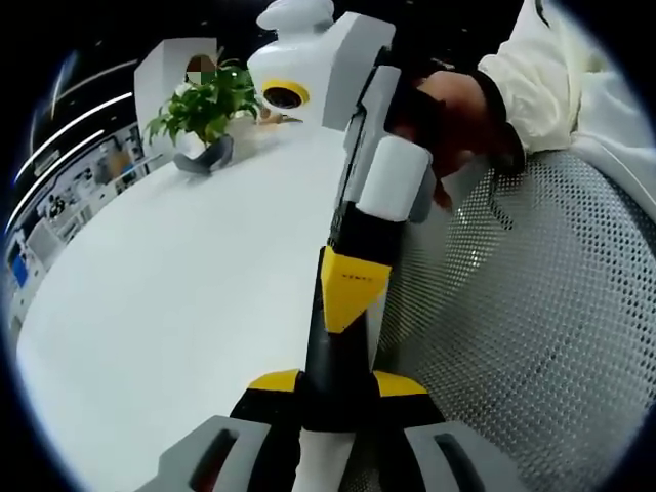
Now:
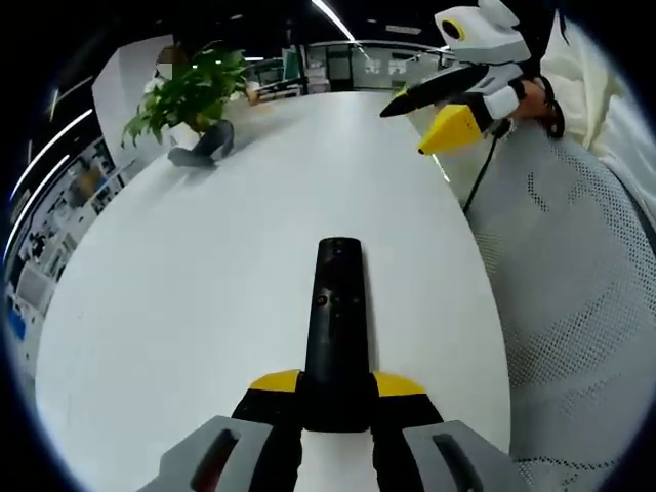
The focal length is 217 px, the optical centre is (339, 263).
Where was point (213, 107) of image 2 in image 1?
[219, 121]
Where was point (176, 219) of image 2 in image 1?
[163, 214]
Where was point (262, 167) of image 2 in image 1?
[241, 181]
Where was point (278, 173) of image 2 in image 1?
[248, 188]
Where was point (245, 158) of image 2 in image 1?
[235, 172]
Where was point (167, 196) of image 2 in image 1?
[167, 194]
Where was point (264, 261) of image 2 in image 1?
[197, 255]
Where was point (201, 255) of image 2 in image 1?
[164, 244]
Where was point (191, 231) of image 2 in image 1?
[167, 225]
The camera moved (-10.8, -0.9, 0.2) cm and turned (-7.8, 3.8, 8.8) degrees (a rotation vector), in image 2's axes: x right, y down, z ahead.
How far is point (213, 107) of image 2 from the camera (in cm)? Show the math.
In image 1: (219, 121)
Lens distortion: too large to triangulate
Depth by eye ≈ 33.8 cm
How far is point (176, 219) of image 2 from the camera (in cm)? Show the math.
In image 1: (163, 214)
Lens distortion: too large to triangulate
Depth by eye ≈ 26.6 cm
